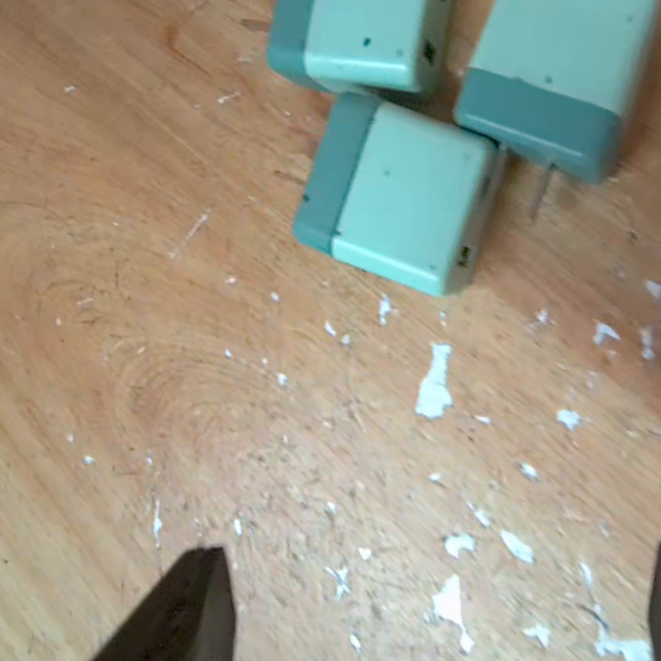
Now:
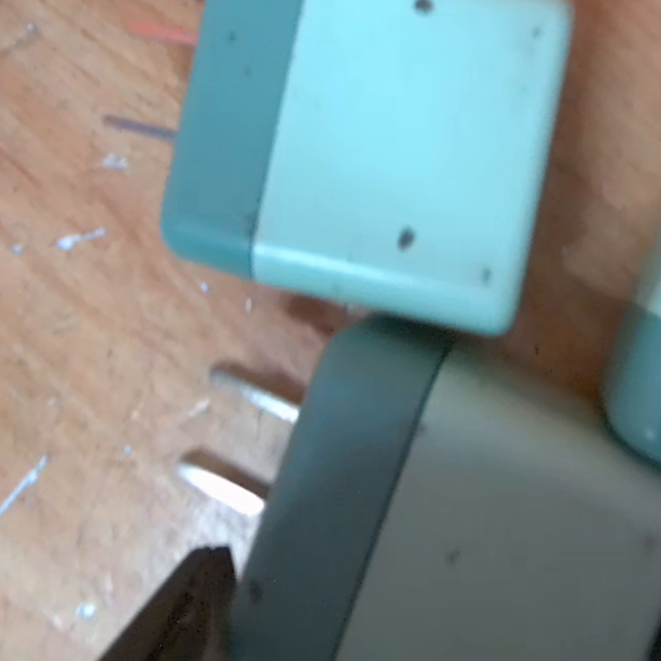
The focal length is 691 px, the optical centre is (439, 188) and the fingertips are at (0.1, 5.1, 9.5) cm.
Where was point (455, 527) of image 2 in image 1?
[388, 161]
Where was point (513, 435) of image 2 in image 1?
[412, 122]
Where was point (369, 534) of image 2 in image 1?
[352, 167]
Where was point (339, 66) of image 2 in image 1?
out of view
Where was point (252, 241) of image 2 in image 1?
[304, 53]
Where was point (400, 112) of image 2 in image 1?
out of view
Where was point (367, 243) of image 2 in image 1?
[351, 46]
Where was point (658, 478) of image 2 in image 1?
[476, 137]
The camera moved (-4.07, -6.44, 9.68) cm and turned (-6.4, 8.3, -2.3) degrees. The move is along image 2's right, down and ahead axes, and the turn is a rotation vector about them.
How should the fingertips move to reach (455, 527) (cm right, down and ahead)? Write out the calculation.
In image 1: (388, 161)
Lens distortion: small
With the camera's turn undone = (388, 161) rotated by (6.4, -8.3, 2.3) degrees = (287, 77)
Disparity in y = 77 - 527 = -450 px
Pixels from centre = 77 - 188 = -111 px
Depth = (focal length × move down - pixels from centre × move ahead) / disparity = (691 × (-6.44) - (-111) × 9.68) / (-450) = (-4450.04 - (-1074.48)) / (-450) = -3375.56 / (-450) = 7.5 cm
Right of the camera ≈ 0.2 cm
Down from the camera ≈ 3.4 cm
Offset = (right, down, depth) - fingertips = (0.2, 3.4, 7.5) - (0.1, 5.1, 9.5) = (0.1, -1.7, -2.0) cm
Between the fingers? no
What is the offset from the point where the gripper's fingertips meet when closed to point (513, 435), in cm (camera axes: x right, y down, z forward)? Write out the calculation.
In image 1: (412, 122)
Lens distortion: small
With the camera's turn undone = (412, 122) rotated by (6.4, -8.3, 2.3) degrees = (313, 38)
Disparity in y = 38 - 435 = -397 px
Pixels from centre = 38 - 188 = -150 px
Depth = (focal length × move down - pixels from centre × move ahead) / disparity = (691 × (-6.44) - (-150) × 9.68) / (-397) = (-4450.04 - (-1452)) / (-397) = -2998.04 / (-397) = 7.6 cm
Right of the camera ≈ 0.8 cm
Down from the camera ≈ 2.5 cm
Offset = (right, down, depth) - fingertips = (0.8, 2.5, 7.6) - (0.1, 5.1, 9.5) = (0.7, -2.6, -1.9) cm
Between the fingers? no
